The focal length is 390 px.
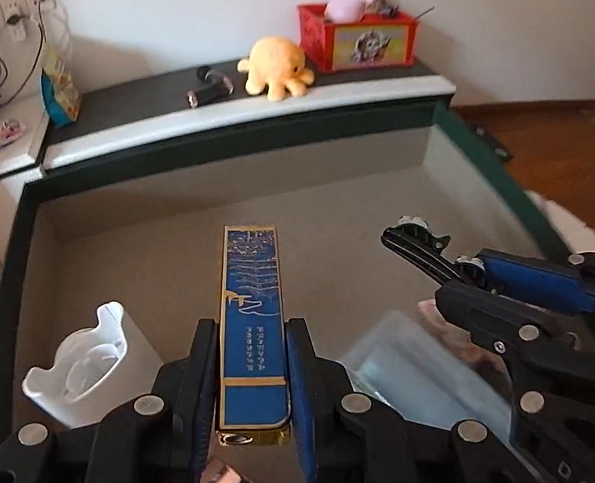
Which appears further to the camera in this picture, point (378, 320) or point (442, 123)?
point (442, 123)

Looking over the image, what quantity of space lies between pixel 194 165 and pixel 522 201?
7.54 inches

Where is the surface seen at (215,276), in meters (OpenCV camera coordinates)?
(-0.047, 0.021, 0.220)

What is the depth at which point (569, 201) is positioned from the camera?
4.424 feet

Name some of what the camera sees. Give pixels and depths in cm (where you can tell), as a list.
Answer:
- blue box [252,320]: 11.4 cm
- storage box [19,258]: 17.8 cm
- white holder [87,371]

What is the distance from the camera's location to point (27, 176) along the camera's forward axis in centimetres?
76.6

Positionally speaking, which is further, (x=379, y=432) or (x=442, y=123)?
(x=442, y=123)

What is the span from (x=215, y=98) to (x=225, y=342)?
937 mm

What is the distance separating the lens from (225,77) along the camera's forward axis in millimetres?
1004

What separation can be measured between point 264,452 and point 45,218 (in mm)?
187

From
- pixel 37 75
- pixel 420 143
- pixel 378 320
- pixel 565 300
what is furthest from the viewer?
pixel 37 75

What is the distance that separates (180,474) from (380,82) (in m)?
1.12

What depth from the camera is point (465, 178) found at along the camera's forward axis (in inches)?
8.95

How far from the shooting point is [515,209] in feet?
0.62

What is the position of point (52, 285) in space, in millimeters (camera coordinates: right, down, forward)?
(-151, 29, 203)

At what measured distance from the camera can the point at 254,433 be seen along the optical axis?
0.09 meters

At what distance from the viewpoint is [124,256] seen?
0.23 m

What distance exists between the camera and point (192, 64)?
3.618 feet
